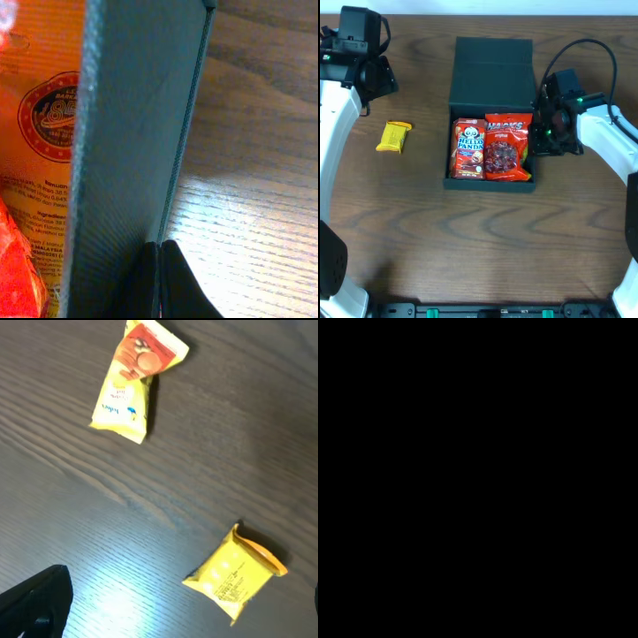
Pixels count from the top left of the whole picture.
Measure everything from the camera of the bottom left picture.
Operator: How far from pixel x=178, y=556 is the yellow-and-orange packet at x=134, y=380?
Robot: 7.0 in
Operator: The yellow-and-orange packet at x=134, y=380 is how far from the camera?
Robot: 11.1 in
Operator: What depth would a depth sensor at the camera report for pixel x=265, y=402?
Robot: 11.2 in
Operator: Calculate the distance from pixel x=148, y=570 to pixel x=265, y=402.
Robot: 8.2 in
